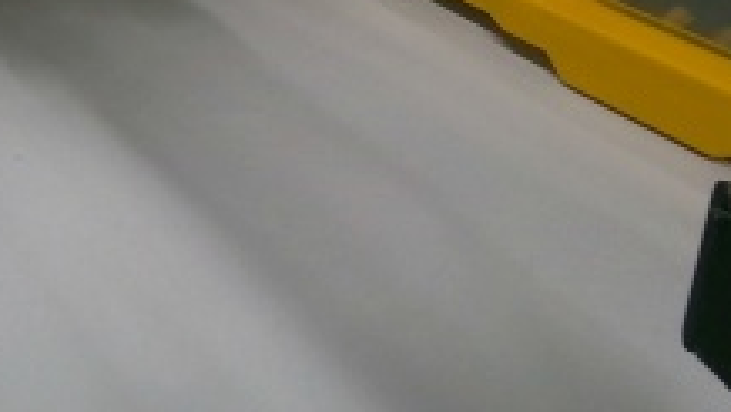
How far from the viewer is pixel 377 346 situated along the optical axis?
0.176m

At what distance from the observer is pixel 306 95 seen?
0.756ft

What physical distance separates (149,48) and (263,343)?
12.2 centimetres

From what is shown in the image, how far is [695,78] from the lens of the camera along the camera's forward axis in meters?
0.211

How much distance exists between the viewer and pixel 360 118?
225 mm

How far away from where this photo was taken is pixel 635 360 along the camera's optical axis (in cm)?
17.8

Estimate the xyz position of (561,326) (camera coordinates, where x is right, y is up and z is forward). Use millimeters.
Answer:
(45, -28, 182)

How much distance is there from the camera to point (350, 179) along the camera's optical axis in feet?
0.685

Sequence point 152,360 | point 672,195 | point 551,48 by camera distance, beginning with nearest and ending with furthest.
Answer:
point 152,360 < point 672,195 < point 551,48

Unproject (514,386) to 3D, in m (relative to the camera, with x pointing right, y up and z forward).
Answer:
(0.032, -0.040, 0.172)

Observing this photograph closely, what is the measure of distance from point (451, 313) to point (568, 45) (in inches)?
3.86

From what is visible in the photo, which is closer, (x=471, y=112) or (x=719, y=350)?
(x=719, y=350)

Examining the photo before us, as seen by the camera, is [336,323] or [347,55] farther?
[347,55]

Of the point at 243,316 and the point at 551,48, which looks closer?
the point at 243,316

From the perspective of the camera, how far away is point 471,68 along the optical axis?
24.2cm

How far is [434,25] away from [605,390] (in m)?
0.136

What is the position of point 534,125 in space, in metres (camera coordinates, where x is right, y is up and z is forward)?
(0.049, 0.024, 0.225)

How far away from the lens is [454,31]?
0.833 ft

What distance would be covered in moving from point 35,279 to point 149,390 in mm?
46

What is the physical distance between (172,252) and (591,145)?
4.86 inches

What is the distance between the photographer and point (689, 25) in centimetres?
21.9

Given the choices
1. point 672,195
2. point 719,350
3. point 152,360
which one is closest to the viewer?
point 719,350

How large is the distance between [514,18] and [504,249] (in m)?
0.084
